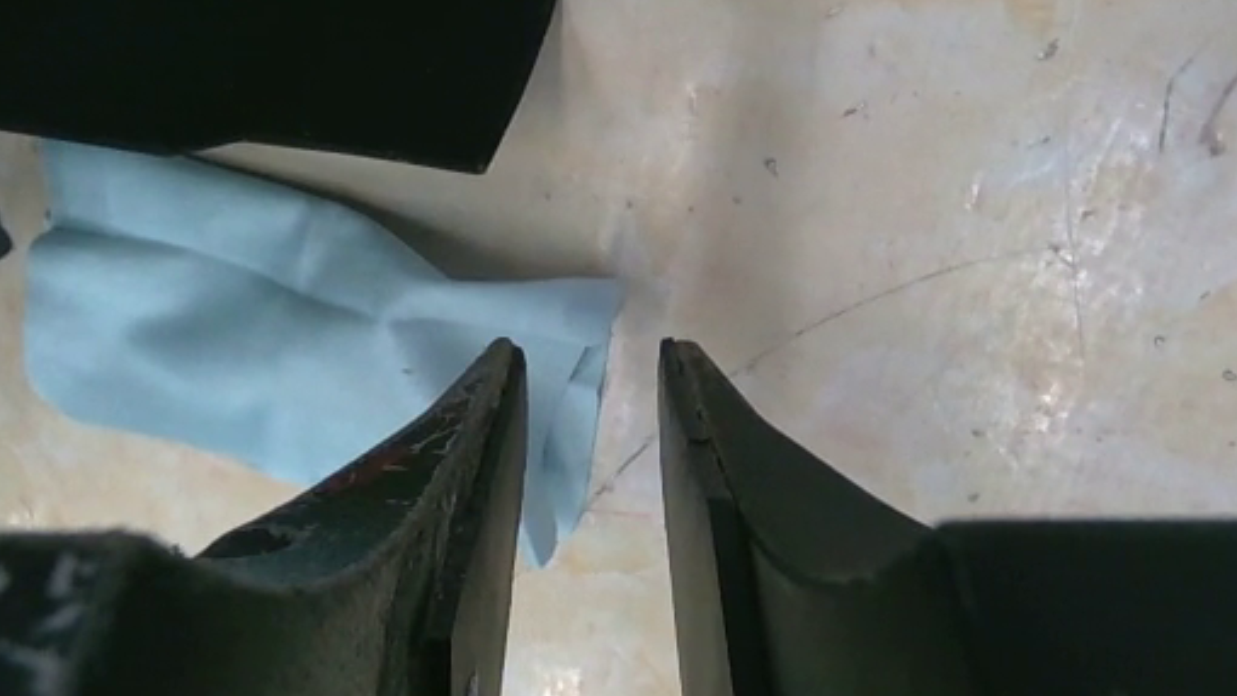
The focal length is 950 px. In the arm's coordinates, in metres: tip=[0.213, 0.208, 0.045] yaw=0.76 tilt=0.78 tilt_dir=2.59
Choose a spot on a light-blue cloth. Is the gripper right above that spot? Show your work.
Light-blue cloth: pixel (224, 311)
Where the gripper would land: (644, 312)
Gap right in the picture ~ -0.093 m
Gap up in the picture ~ -0.004 m
Picture right, in the arm's axes = (cos(yaw), sin(yaw)) = (cos(0.76), sin(0.76)) = (0.725, 0.689)
Picture up, in the arm's axes = (-sin(yaw), cos(yaw)) = (-0.689, 0.725)
Move = gap right * picture right + gap up * picture up = -0.093 * (0.725, 0.689) + (-0.004) * (-0.689, 0.725) = (-0.065, -0.067) m
Target = tip + move = (0.213, 0.208) + (-0.065, -0.067) = (0.148, 0.141) m
Length of the move = sqrt((-0.065)**2 + (-0.067)**2) = 0.093 m
Lined up (within 0.02 m)? 0.093 >= 0.02, so no
